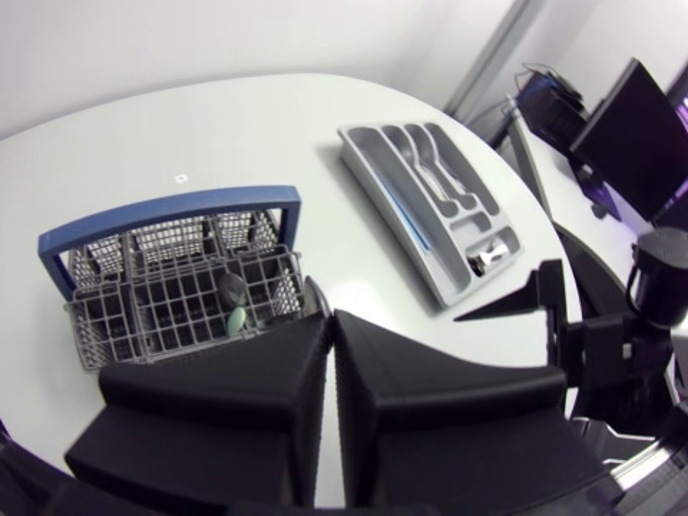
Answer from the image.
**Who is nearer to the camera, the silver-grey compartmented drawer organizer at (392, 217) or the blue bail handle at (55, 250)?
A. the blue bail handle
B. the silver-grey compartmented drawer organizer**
A.

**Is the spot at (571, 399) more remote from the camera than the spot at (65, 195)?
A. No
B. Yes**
B.

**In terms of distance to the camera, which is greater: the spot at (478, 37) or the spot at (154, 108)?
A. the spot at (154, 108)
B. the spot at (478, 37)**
B.

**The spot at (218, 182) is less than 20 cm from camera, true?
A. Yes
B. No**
B.

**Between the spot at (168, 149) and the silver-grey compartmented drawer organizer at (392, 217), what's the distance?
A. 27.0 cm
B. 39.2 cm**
B.

